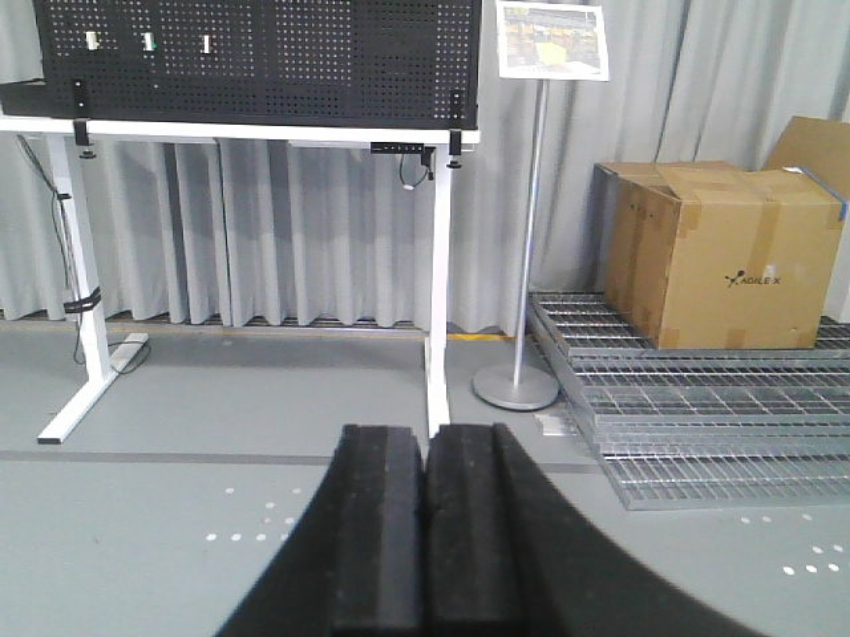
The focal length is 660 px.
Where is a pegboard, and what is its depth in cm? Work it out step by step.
Location: (306, 63)
Edge pixels: (44, 64), (477, 64)
Span in pixels = 477 - 44 = 433 px
True span: about 97.8 cm
Depth = focal length * true span / span in pixels = 660 * 97.8 / 433 = 149.1 cm
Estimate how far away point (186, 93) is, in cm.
153.9
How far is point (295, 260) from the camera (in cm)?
240.6
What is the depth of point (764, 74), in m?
2.318
